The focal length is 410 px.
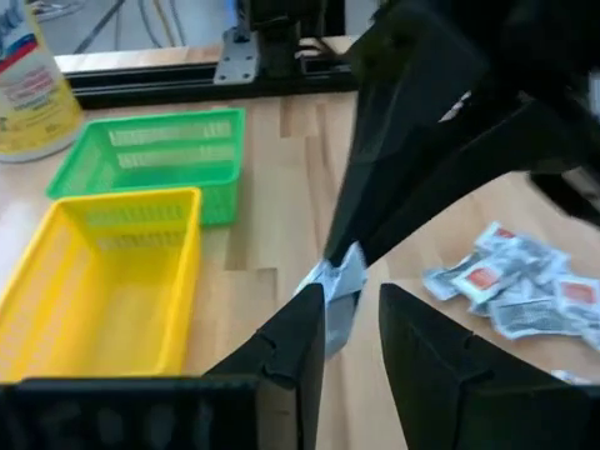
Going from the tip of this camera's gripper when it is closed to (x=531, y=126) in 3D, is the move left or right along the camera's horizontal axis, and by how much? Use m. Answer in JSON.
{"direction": "right", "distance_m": 0.053}

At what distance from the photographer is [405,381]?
82 millimetres

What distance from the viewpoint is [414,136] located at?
0.396 feet

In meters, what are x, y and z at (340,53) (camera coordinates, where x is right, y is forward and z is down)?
(0.058, 0.577, -0.245)

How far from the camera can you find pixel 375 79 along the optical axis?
5.72 inches

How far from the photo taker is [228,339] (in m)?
0.28

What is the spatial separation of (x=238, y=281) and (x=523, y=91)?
0.24m

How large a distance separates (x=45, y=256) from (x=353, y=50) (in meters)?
0.26

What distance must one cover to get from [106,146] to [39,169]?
3.98 inches

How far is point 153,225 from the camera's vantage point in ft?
1.08

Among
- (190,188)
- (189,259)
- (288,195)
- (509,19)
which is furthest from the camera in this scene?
(288,195)

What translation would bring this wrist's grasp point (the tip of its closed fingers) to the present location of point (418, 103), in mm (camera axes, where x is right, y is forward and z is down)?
(20, 8, -56)

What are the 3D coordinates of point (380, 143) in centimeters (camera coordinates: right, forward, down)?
(2.5, 12.2, -2.5)

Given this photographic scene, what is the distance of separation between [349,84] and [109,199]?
0.33 metres

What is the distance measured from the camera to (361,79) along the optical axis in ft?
0.50

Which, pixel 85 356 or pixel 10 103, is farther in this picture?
pixel 10 103

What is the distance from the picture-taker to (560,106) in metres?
0.12

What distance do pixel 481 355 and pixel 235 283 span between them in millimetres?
267

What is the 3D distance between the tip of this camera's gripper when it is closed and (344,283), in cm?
1.5

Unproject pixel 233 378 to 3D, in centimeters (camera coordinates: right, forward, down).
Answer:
(-0.6, 3.7, 1.4)

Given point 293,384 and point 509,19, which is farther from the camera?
point 509,19

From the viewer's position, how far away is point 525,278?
0.29m

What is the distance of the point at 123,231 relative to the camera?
13.07 inches

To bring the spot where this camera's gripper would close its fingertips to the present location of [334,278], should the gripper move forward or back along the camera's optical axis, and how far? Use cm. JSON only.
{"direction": "forward", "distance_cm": 1.8}

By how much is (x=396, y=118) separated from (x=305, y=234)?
23.6cm

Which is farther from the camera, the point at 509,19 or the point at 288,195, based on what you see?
the point at 288,195

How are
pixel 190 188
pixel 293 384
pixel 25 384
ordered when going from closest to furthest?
pixel 25 384
pixel 293 384
pixel 190 188
